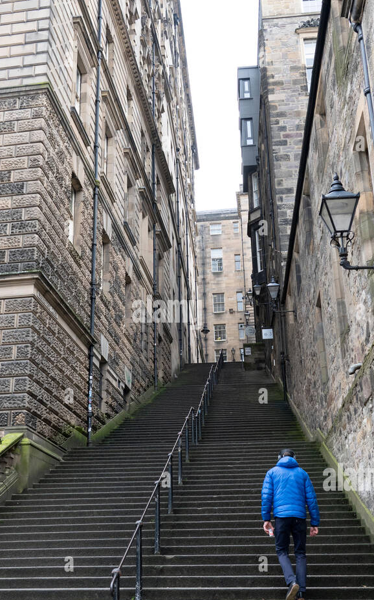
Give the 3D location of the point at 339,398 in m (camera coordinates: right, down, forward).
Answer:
(2.60, 1.69, 12.10)

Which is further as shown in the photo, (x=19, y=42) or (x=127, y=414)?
(x=127, y=414)

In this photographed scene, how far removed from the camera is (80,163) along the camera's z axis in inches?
734

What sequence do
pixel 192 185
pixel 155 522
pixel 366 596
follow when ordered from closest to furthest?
pixel 366 596 < pixel 155 522 < pixel 192 185

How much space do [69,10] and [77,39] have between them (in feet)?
3.30

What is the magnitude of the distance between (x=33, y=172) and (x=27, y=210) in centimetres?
92

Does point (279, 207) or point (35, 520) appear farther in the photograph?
point (279, 207)

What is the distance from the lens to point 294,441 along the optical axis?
49.6ft

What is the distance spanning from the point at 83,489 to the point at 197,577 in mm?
4650

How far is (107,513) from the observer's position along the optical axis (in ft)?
35.7

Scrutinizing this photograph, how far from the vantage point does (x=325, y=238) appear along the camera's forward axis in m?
13.1

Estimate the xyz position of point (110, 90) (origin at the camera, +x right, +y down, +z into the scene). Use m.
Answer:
(-2.44, -6.70, 23.06)

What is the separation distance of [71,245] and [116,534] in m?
8.82

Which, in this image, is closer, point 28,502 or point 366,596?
point 366,596

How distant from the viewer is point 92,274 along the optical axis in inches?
742

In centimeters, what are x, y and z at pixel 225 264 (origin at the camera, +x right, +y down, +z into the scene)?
(339, -309, 6311)

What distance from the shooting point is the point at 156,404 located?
2291 centimetres

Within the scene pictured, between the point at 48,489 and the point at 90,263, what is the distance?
7.59 metres

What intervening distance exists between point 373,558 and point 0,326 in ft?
28.0

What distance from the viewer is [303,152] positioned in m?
15.8

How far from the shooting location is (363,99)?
30.5ft

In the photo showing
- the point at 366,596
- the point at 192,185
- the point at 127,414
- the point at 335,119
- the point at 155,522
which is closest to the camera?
the point at 366,596

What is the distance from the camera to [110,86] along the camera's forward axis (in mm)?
23161
